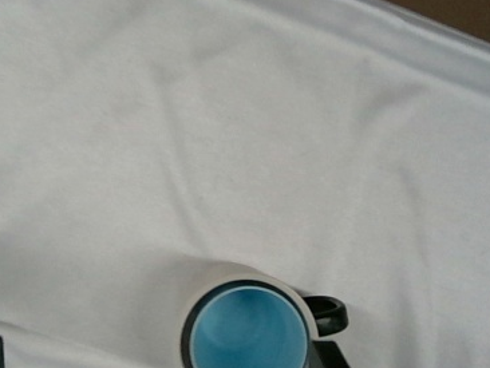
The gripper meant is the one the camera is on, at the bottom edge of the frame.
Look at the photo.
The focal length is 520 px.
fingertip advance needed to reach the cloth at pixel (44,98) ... 27.2 cm
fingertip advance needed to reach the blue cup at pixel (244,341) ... 23.1 cm
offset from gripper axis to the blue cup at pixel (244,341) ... 5.2 cm right / 9.4 cm down
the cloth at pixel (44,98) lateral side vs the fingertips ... Left
